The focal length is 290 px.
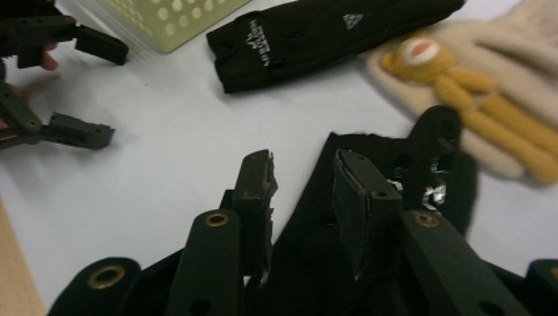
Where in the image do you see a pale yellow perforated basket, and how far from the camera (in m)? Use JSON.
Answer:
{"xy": [178, 16], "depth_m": 0.258}

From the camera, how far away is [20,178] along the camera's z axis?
0.722 feet

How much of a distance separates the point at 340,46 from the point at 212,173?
14.0 centimetres

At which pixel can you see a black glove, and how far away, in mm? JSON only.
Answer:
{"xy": [395, 163], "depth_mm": 191}

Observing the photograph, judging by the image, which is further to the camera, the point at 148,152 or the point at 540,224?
the point at 148,152

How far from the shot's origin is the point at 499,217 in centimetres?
17.3

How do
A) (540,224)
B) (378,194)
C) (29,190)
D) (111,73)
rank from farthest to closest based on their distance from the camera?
(111,73)
(29,190)
(540,224)
(378,194)

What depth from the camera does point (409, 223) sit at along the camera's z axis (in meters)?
0.068

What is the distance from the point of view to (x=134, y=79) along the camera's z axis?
263 millimetres

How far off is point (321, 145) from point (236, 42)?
0.378 ft

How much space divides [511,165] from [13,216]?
0.339 meters

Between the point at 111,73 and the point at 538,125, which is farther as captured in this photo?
the point at 111,73

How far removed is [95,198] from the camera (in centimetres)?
20.7

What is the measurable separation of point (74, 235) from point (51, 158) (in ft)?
0.242

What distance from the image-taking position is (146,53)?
0.280m

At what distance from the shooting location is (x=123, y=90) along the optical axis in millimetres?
258

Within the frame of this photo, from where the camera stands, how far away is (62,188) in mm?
213

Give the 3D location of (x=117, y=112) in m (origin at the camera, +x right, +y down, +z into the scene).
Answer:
(-0.138, -0.039, 0.245)

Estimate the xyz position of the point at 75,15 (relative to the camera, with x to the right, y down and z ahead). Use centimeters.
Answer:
(-22.9, -16.1, 32.0)
